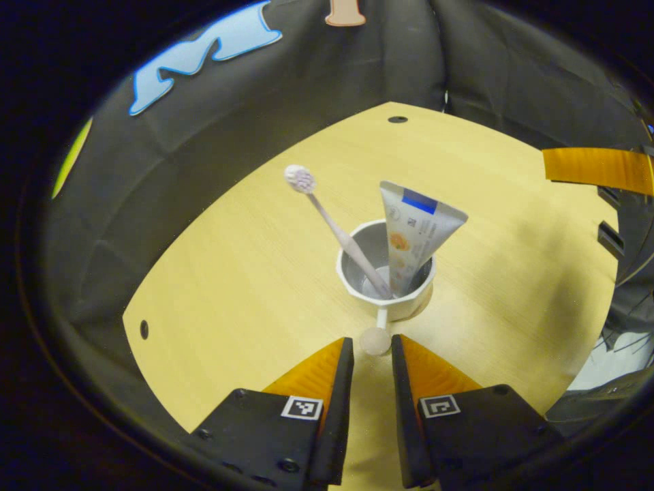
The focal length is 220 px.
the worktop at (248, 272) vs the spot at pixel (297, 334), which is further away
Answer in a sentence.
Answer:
Measured from the camera, the farther of the worktop at (248, 272) and the spot at pixel (297, 334) is the worktop at (248, 272).
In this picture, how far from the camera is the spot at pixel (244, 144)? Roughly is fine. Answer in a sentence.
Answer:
The spot at pixel (244, 144) is at a depth of 398 mm.
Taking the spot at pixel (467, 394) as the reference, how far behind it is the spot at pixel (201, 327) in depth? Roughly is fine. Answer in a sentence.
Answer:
Behind the spot at pixel (467, 394), at a greater camera distance, sits the spot at pixel (201, 327), by 223 mm.
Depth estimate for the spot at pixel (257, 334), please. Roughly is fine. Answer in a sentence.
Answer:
Measured from the camera, the spot at pixel (257, 334) is 251 mm away.
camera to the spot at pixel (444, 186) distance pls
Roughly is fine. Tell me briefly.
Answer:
The depth of the spot at pixel (444, 186) is 292 mm.
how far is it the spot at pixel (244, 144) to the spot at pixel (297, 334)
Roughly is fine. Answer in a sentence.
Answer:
The real-world distance between the spot at pixel (244, 144) and the spot at pixel (297, 334) is approximately 419 mm.
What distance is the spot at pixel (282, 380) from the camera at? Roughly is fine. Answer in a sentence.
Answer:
The spot at pixel (282, 380) has a depth from the camera of 90 mm.
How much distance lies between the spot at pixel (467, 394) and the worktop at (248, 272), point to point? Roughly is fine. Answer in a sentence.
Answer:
distance from the spot at pixel (467, 394) to the worktop at (248, 272) is roughly 303 mm
